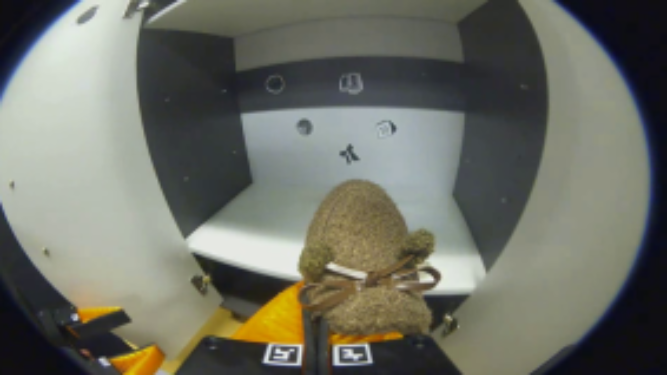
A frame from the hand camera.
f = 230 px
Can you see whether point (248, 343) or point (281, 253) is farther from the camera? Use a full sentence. From the camera's viewpoint, the farther of point (248, 343) and point (281, 253) is point (281, 253).
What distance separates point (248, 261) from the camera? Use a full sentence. The image puts point (248, 261) at a depth of 0.289 metres.
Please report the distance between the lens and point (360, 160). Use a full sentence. In this image, the depth of point (360, 160) is roughly 0.481 metres.
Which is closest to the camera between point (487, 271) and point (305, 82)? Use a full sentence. Between point (487, 271) and point (305, 82), the one closer to the camera is point (487, 271).
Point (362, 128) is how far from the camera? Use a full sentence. From the viewpoint of this photo, point (362, 128) is 0.445 metres away.
